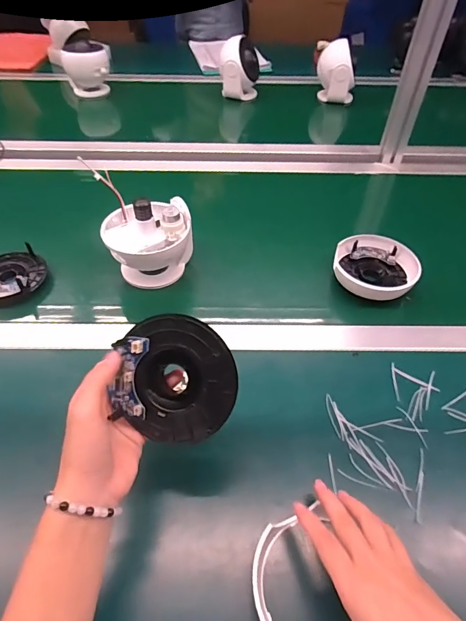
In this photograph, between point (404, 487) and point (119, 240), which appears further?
point (119, 240)

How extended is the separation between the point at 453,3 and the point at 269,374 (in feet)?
2.177

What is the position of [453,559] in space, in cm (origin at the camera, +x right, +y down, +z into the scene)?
(19.2, 21.8, 33.8)

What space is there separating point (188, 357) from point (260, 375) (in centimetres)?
16.6

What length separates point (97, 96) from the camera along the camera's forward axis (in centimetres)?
110.0

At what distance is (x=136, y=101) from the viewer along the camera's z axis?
1.574 metres

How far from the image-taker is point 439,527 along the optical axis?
0.351 meters

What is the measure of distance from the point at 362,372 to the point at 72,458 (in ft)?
1.080

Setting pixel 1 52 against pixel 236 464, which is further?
pixel 1 52

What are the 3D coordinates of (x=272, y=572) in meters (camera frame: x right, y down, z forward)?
(0.033, 0.223, 0.331)

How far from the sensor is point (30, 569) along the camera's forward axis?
24.4cm

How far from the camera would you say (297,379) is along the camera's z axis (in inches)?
17.75

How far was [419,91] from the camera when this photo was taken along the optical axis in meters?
0.712

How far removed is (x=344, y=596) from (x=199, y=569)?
4.82 inches

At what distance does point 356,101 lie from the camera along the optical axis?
1075 mm

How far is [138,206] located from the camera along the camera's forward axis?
50.7 centimetres

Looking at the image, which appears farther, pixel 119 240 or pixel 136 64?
pixel 136 64

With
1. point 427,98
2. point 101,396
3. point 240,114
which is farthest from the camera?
point 427,98

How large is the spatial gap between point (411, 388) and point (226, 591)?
28.5 cm

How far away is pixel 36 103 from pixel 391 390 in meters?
1.771

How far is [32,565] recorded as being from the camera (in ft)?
0.804

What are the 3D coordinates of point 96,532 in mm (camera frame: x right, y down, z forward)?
(-92, 150, 262)

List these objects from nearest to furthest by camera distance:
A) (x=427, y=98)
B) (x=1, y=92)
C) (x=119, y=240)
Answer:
1. (x=119, y=240)
2. (x=427, y=98)
3. (x=1, y=92)
